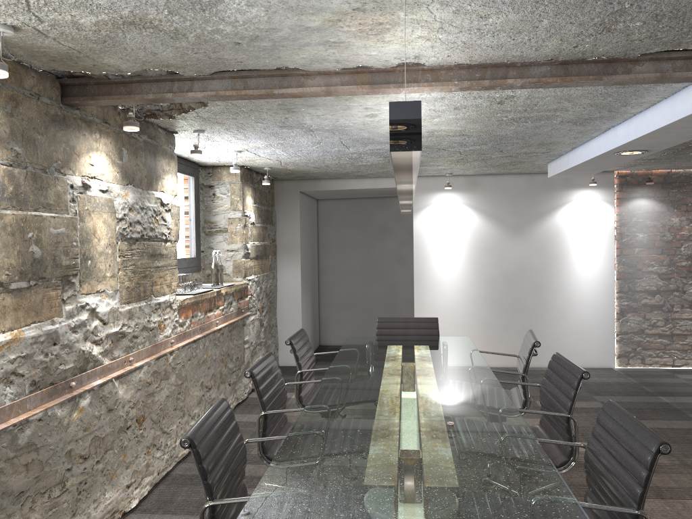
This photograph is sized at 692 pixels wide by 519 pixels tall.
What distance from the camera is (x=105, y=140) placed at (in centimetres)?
300

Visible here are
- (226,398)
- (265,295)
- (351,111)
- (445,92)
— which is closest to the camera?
(445,92)

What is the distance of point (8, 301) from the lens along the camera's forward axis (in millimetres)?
2254

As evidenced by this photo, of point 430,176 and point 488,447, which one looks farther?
point 430,176

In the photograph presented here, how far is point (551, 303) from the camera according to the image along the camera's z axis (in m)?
6.62

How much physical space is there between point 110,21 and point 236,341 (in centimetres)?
363

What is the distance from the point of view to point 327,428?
2.31 meters

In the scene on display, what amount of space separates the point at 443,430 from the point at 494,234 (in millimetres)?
4672

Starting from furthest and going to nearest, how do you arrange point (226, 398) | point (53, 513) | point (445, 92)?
point (226, 398), point (445, 92), point (53, 513)

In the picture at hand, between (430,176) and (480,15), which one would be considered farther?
(430,176)

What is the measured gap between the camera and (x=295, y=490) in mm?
1736

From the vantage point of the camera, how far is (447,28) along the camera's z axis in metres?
2.04

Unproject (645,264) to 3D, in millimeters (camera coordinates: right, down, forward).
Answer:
(2846, 48, 5704)

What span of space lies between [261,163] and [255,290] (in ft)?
4.18

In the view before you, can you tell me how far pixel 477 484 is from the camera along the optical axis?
176 centimetres

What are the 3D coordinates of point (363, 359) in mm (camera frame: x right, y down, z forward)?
(109, 609, 3639)

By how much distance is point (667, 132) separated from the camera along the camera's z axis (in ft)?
11.0

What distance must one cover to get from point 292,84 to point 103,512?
7.23ft

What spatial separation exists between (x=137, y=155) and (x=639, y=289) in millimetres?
4819

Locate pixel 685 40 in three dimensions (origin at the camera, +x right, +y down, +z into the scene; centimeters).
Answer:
(125, -81, 221)

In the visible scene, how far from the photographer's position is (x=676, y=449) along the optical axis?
4029 millimetres

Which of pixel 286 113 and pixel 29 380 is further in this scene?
pixel 286 113

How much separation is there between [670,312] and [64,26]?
16.6 feet
